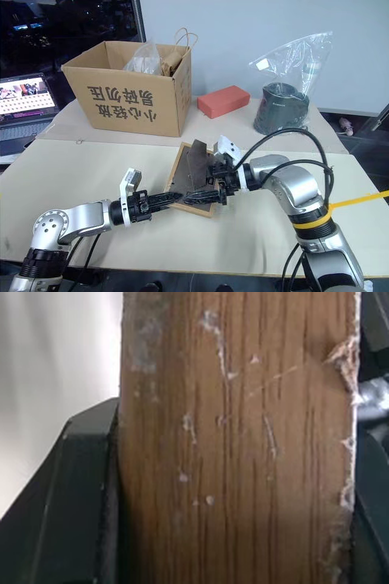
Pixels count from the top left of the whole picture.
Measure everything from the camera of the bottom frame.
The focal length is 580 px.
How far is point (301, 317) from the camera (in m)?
0.064
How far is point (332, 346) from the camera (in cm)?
6.4
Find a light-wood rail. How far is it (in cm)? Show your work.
Pixel: (243, 359)
Edge pixels: (122, 353), (357, 361)
Size in the image = √((357 - 122)² + (361 - 353)²) = 235 px
Physical size ≈ 2.7 cm
Depth = focal length · physical size / size in the image = 580 · 2.7 / 235 = 6.7 cm
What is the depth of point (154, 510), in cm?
6.7
